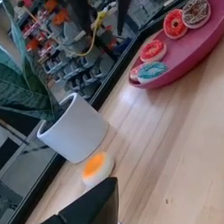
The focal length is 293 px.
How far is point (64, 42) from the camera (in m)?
2.748
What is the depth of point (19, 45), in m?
0.407
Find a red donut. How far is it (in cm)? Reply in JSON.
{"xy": [174, 23], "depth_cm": 51.9}
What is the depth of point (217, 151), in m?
0.266
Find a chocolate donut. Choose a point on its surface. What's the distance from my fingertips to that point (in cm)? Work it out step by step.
Where the fingertips would meet: pixel (174, 194), depth ≈ 11.0 cm
Chocolate donut: pixel (196, 14), depth ≈ 48.0 cm
Ahead = object depth - fingertip depth = 48.0 - 11.0 = 37.0 cm
Right of the fingertips ≈ 7.1 cm
Down from the fingertips ≈ -23.3 cm
Straight-line distance = √(ahead² + right² + down²) = √(37.0² + 7.1² + (-23.3)²) = 44.3 cm
